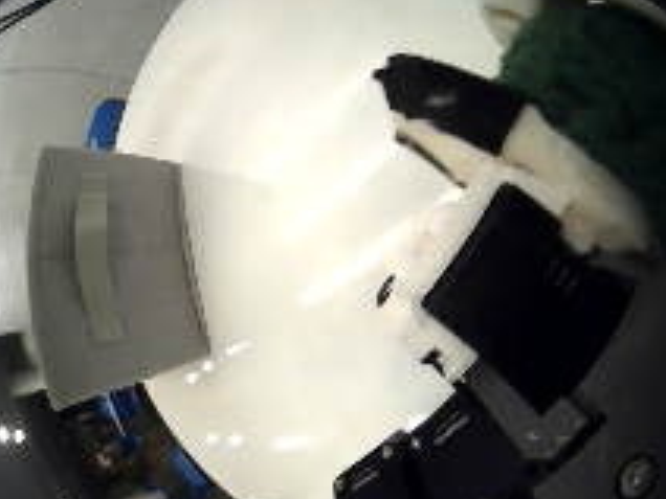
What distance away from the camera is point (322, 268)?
141 mm

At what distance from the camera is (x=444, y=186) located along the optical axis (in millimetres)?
104

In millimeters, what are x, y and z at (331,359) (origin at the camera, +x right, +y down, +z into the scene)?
(-1, 69, 138)

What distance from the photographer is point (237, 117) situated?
0.185 m

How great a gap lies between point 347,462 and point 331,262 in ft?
0.488

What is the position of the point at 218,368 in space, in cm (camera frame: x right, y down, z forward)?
(-11.9, 12.0, 20.8)

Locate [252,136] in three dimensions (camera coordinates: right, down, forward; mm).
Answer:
(-62, -91, 174)

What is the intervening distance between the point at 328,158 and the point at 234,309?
143mm

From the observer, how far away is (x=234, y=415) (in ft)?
0.657

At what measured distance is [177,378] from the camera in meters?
0.269

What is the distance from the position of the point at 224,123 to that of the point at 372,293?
7.86 inches

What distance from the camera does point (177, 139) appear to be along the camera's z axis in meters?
0.250

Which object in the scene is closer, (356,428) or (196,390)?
(356,428)

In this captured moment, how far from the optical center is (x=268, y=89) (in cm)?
16.5

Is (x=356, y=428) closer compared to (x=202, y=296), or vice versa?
(x=356, y=428)

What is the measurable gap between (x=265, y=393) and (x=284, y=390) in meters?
0.026

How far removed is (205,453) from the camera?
0.254 metres

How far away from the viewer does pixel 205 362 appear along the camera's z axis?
0.724ft

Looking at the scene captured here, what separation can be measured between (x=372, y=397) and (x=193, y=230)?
224mm

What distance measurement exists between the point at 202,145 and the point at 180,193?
0.195 ft

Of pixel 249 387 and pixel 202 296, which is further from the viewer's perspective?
pixel 202 296

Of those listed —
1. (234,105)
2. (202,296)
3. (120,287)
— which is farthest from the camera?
(202,296)

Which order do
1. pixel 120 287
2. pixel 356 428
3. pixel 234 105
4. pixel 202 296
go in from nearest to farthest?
pixel 356 428 → pixel 120 287 → pixel 234 105 → pixel 202 296
